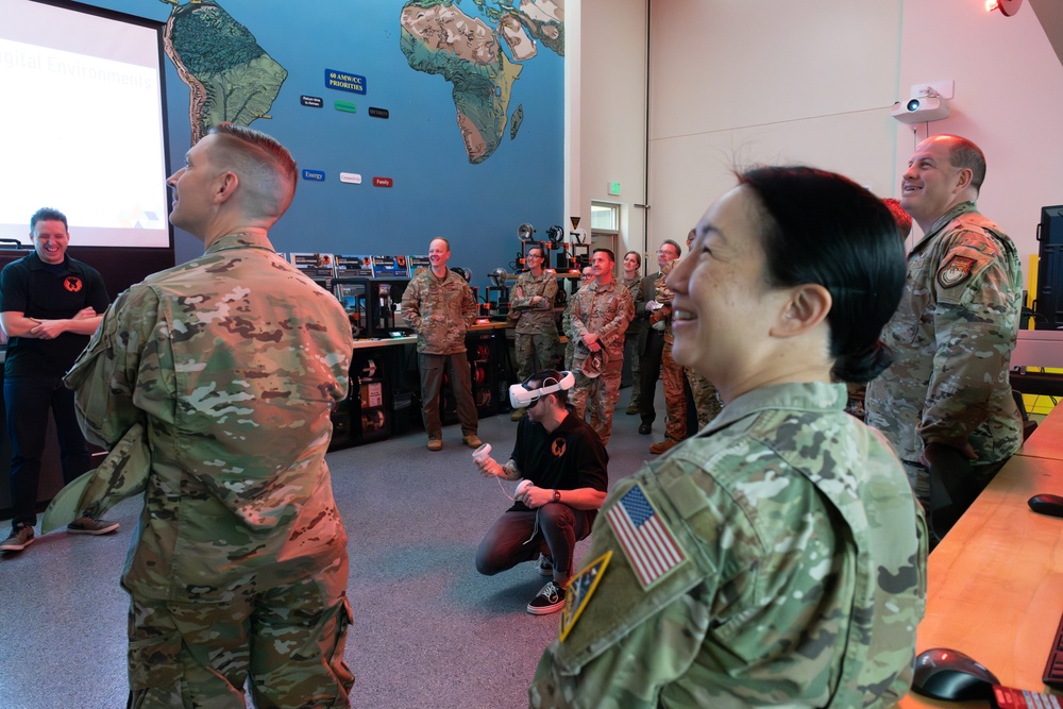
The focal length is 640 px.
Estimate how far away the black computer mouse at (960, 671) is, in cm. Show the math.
Edges: (914, 669), (999, 683)
Real size ≈ 12.3 cm
Apparent size = √((999 - 914)² + (683 - 669)²) = 86 px
Distance = focal length × real size / apparent size = 640 × 12.3 / 86 = 91.5 cm
